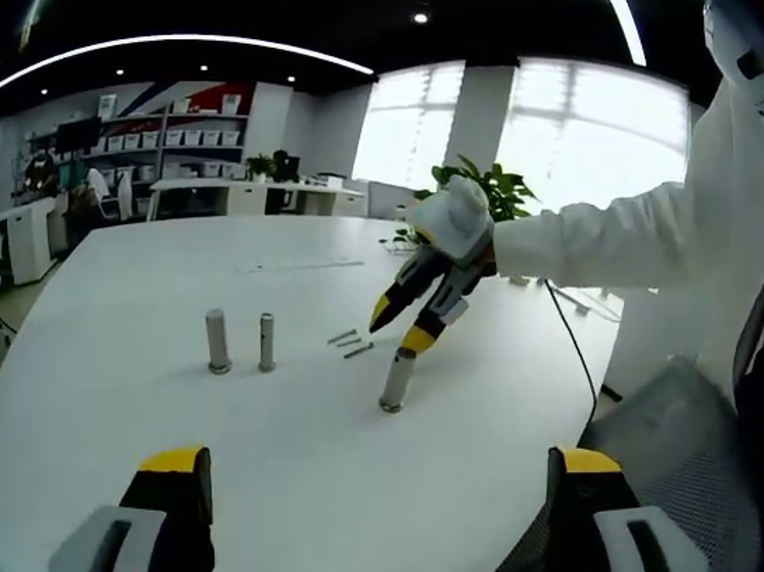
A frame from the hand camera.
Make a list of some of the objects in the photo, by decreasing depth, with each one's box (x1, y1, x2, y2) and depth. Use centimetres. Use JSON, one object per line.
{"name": "white storage bin", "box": [203, 161, 221, 178], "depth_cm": 404.2}
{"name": "white storage bin", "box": [221, 130, 240, 146], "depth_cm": 393.5}
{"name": "white storage bin", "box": [221, 94, 241, 115], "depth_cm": 361.2}
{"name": "white storage bin", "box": [184, 130, 202, 146], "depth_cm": 350.9}
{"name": "green potted plant", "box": [245, 154, 276, 184], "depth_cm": 290.2}
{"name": "white desk", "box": [147, 178, 367, 222], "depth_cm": 251.3}
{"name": "green potted plant", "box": [394, 156, 536, 244], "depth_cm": 82.4}
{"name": "metal cylinder", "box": [259, 313, 275, 373], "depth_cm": 29.6}
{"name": "metal cylinder", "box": [206, 308, 231, 374], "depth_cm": 27.4}
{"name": "metal cylinder", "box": [378, 348, 416, 414], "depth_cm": 26.3}

